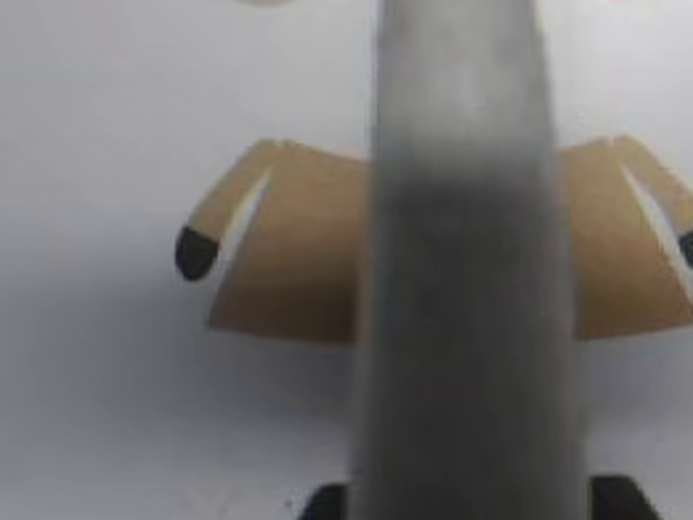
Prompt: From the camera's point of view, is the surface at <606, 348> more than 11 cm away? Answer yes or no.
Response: yes

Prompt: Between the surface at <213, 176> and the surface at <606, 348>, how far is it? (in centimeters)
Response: 5.4

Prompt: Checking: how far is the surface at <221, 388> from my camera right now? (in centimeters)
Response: 17.1

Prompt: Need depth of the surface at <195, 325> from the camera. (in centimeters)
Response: 17.0

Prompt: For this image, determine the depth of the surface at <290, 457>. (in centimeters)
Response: 17.0

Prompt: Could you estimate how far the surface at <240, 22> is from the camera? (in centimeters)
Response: 16.3

